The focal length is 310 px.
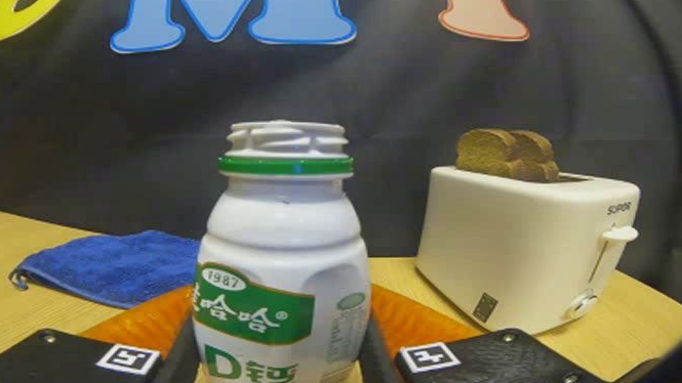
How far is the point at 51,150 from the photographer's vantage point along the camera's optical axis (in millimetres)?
341

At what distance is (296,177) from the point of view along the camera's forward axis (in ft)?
0.277

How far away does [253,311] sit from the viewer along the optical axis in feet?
0.262

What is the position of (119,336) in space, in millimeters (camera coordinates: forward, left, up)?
(73, 70, -58)

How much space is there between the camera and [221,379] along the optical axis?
0.090m

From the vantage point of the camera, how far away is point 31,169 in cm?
34.1

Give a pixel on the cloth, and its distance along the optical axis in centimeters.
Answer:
[110,265], 23.2 centimeters

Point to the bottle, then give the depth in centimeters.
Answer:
[282, 281], 8.0 centimeters

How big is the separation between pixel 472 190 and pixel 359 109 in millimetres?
191

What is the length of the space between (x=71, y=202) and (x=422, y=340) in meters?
0.550

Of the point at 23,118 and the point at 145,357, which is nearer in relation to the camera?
the point at 145,357

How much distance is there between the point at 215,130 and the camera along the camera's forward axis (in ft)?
1.239

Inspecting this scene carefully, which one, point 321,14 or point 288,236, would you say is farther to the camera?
point 321,14

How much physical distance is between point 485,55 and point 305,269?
0.479 meters

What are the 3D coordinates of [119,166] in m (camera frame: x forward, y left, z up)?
(0.370, 0.320, 0.041)

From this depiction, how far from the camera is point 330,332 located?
0.090 m

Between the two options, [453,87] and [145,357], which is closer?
[145,357]

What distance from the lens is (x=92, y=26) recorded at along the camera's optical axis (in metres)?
0.296

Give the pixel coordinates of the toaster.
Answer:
[526,244]

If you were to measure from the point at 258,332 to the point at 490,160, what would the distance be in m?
0.298
